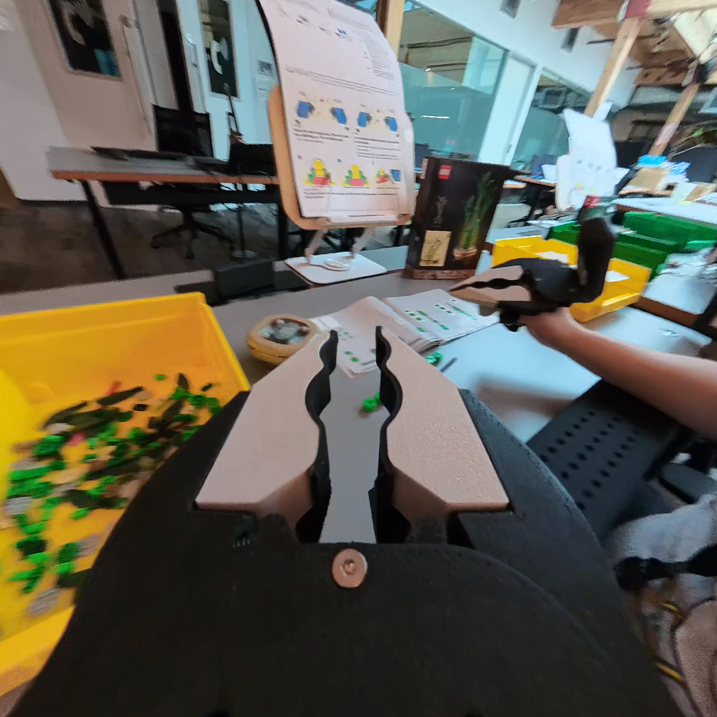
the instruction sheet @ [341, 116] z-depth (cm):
58
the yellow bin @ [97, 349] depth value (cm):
35
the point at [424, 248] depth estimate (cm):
74
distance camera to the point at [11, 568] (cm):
22
